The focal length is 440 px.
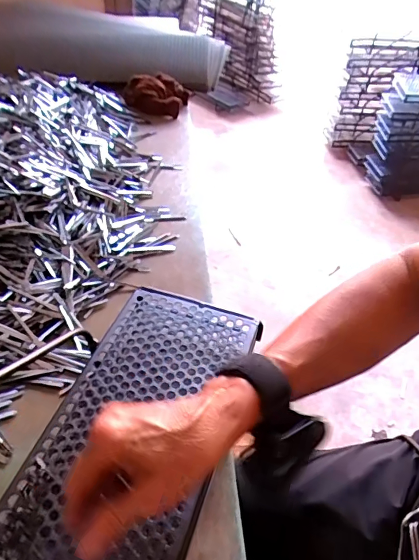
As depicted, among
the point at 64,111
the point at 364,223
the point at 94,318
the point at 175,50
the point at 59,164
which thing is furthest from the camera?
the point at 364,223

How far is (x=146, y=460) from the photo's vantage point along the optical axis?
0.266 m

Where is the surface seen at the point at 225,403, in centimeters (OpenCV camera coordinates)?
(1.1, 8.2, 29.1)

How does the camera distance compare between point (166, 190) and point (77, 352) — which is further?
point (166, 190)

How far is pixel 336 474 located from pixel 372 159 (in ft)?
4.842

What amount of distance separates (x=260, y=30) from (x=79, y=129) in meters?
1.314

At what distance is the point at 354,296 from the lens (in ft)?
1.138

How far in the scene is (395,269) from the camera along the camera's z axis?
1.139 ft

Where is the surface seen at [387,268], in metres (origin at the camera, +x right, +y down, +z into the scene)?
(0.142, -0.009, 0.351)

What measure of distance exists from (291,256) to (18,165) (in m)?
1.006

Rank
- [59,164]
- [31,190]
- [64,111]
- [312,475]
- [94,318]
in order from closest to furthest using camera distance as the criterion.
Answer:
[312,475] → [94,318] → [31,190] → [59,164] → [64,111]

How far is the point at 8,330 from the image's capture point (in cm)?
50.0

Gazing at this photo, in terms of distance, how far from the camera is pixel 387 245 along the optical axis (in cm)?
156.1

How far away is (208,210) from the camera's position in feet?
5.312

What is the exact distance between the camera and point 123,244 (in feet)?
2.046

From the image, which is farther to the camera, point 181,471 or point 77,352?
point 77,352

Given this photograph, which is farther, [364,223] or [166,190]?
[364,223]

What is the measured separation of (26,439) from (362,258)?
4.240 feet

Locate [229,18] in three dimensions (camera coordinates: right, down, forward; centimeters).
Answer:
(8.2, -107.9, 181.6)

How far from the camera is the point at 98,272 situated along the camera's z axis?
1.910 ft

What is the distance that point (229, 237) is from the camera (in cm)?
150.5

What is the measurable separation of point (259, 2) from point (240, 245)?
97.1 centimetres

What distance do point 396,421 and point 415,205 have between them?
94.0cm
